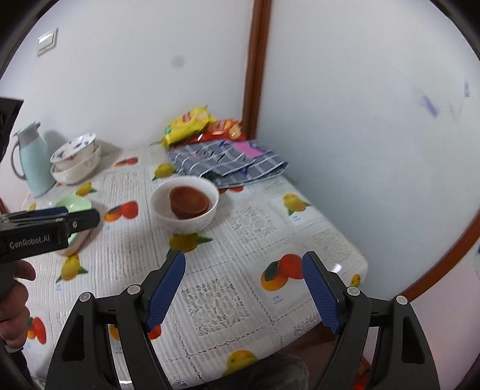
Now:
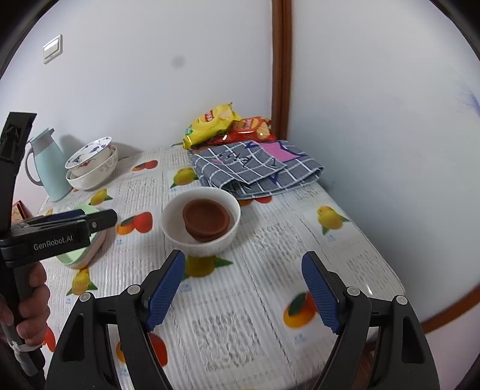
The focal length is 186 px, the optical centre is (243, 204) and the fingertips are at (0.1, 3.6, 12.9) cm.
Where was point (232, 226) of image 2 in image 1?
[211, 208]
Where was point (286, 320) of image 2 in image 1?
[264, 284]
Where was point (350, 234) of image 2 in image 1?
[313, 216]
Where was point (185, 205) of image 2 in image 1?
[170, 191]
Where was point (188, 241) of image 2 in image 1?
[173, 221]
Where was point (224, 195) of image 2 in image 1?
[204, 183]
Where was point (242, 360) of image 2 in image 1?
[230, 322]
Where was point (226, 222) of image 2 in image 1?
[206, 204]
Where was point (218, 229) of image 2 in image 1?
[200, 210]
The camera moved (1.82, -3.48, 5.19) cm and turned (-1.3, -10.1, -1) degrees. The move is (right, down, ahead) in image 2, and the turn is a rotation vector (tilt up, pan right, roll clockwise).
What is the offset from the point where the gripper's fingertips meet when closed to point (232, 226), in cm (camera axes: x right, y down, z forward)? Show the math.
Match in image 1: (211, 208)
Lens distortion: small
Corrected for the turn = (211, 208) rotated by (1.3, 10.1, 1) degrees = (244, 203)
Disparity in y = 203 − 226 = -23 px
Pixels from centre = 203 − 204 = -1 px
Depth = (focal length × move down − pixels from centre × move ahead) / disparity = (186 × (-3.48) − (-1) × 5.19) / (-23) = (-647.28 − (-5.19)) / (-23) = -642.09 / (-23) = 27.9 cm
Right of the camera = (x − centre x) × depth / focal length = (232 − 243) × 27.9 / 186 = -1.6 cm
Down from the camera = (y − centre y) × depth / focal length = (226 − 204) × 27.9 / 186 = 3.3 cm
Offset = (right, down, depth) − fingertips = (-1.6, 3.3, 27.9) − (0.1, 3.6, 12.9) = (-1.7, -0.3, 15.0) cm
Between the fingers? no
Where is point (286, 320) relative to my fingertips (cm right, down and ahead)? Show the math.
Match in image 1: (264, 284)
Lens distortion: too large to triangulate
Depth ≈ 20.3 cm
Right of the camera ≈ 5.6 cm
Down from the camera ≈ 15.1 cm
Offset = (right, down, depth) − fingertips = (5.6, 15.1, 20.3) − (0.1, 3.6, 12.9) = (5.5, 11.5, 7.4) cm
Between the fingers? no
